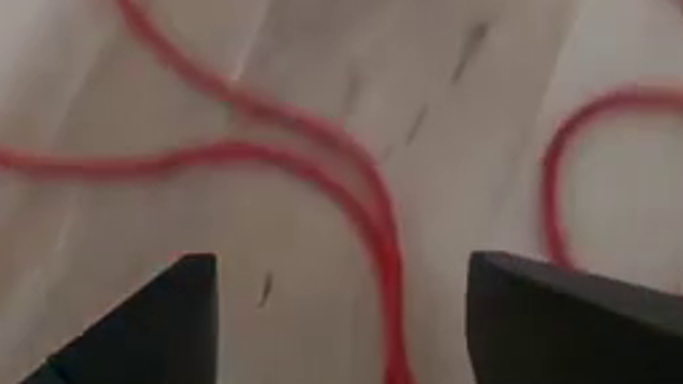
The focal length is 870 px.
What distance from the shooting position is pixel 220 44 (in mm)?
129

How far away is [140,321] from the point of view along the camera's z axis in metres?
0.081

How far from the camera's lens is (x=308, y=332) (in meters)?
0.126

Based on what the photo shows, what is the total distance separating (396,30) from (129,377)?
0.255 feet

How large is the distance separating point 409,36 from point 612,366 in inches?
2.65

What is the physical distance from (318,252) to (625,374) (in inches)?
2.26

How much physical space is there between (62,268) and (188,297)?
43 mm

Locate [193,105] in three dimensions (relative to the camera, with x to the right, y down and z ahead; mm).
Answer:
(-22, -13, 128)

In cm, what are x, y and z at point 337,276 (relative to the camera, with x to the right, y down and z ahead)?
(-0.1, 1.2, 12.7)

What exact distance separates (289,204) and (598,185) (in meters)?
0.046

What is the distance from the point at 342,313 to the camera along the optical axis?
12.7cm

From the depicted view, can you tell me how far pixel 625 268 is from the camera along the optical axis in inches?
5.16

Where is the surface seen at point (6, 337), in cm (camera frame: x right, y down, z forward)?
(-4.8, 2.1, 12.2)

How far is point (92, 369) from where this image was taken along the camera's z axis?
0.071 metres

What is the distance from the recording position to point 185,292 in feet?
0.295

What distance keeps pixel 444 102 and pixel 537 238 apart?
0.079 ft

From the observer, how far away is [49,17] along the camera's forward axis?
0.417 feet

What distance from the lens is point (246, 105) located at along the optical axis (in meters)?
0.129
